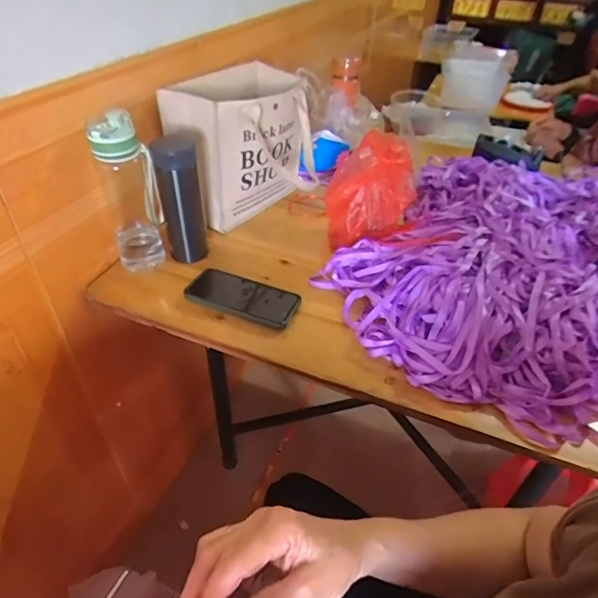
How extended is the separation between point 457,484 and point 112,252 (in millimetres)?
962

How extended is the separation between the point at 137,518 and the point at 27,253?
2.477 feet

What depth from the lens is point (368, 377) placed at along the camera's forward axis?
0.57 m

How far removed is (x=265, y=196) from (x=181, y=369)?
1.775ft

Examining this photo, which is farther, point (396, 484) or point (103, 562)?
point (396, 484)

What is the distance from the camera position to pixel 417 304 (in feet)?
1.89

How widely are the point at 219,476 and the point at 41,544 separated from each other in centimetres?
46.0

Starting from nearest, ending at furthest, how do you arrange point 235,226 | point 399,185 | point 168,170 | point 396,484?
point 168,170 → point 399,185 → point 235,226 → point 396,484

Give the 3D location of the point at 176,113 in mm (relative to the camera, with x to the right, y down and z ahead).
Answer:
(-199, -299, 720)

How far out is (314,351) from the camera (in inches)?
23.74

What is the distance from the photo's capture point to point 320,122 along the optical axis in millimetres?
1121

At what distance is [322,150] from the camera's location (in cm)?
99.2

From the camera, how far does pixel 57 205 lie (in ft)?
2.03

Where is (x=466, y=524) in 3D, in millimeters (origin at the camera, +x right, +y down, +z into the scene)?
(152, 205, 404)

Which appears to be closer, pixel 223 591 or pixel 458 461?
pixel 223 591

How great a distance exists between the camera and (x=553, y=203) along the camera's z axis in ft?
2.95

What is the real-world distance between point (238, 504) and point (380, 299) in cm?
89.8

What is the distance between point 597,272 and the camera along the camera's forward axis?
60.1cm

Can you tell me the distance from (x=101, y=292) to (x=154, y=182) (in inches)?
7.32

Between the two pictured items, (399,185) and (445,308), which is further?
(399,185)

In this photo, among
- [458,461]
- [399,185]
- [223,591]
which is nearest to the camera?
[223,591]

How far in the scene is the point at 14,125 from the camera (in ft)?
1.70

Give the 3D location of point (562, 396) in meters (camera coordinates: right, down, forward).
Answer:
(0.311, 0.115, 0.527)
